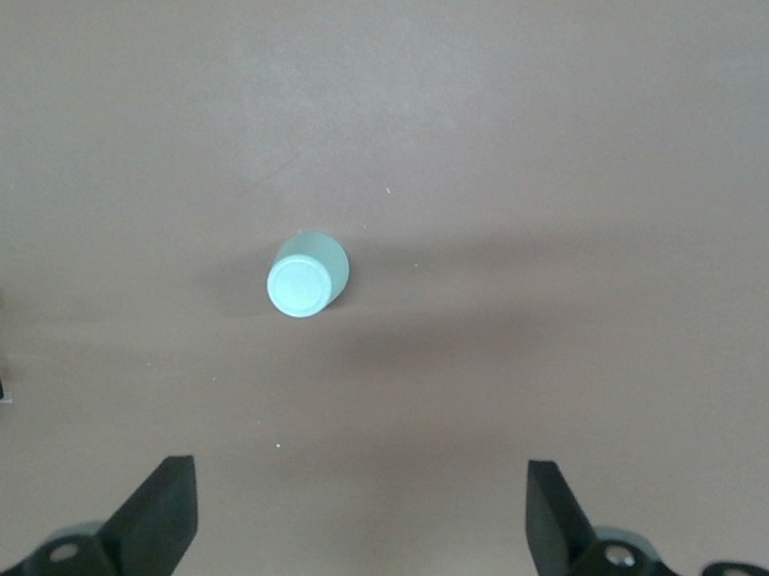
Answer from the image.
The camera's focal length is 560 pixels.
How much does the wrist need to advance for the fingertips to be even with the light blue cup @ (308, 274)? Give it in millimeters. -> About 329 mm along the axis.
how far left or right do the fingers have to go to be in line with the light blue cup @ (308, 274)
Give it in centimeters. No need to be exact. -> 7 cm left, approximately.
